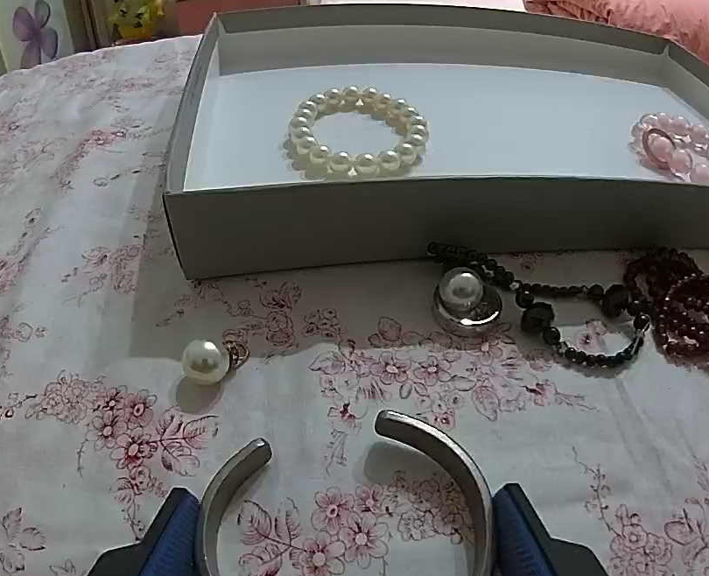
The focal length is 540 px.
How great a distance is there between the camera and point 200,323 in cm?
15.9

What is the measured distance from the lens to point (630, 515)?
11.5 cm

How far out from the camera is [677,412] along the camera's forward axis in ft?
0.450

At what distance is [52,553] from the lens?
105 millimetres

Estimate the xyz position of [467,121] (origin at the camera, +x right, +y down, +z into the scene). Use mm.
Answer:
(55, -83, 254)

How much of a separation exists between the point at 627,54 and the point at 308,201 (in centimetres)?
31.0

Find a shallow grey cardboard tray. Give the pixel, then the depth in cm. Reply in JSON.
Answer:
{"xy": [507, 215], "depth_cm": 16.8}

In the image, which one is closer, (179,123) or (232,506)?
(232,506)

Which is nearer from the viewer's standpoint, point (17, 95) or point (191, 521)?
point (191, 521)

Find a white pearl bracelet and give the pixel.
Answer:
(358, 134)

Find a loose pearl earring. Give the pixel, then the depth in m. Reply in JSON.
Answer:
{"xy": [205, 361], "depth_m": 0.139}

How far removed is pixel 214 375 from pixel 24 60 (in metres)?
1.704

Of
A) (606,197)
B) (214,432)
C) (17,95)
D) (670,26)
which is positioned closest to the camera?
(214,432)

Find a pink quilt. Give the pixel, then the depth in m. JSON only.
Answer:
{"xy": [656, 18], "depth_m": 0.992}

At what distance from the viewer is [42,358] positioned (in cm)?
14.8

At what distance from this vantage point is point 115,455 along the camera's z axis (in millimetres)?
126

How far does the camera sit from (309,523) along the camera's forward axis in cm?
11.5

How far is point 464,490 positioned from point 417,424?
0.065 ft

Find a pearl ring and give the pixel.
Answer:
(465, 303)

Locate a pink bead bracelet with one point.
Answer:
(704, 151)

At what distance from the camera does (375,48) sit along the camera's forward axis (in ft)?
1.017

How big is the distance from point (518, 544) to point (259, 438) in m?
0.070

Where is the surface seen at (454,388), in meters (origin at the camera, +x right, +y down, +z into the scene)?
(0.027, 0.027, 0.144)
